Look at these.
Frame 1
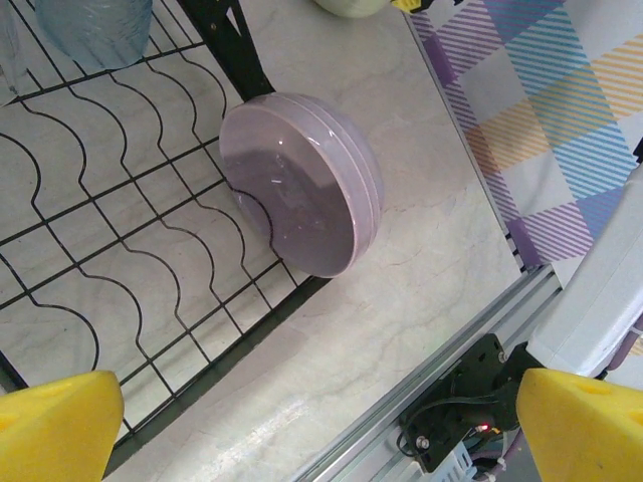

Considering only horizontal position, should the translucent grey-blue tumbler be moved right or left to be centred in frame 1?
Right
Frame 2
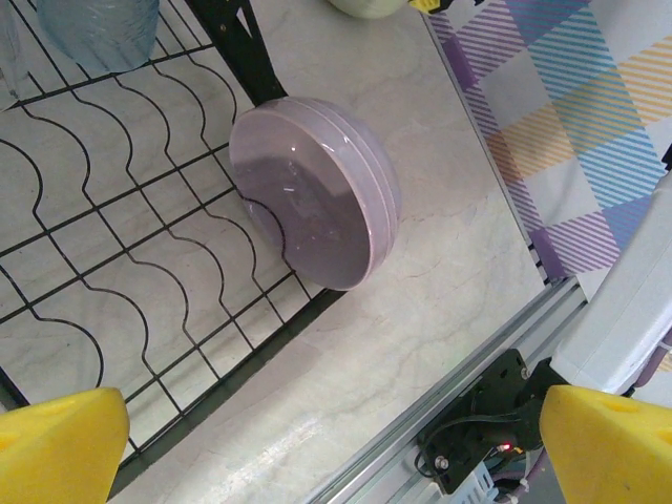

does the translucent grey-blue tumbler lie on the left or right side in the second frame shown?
Left
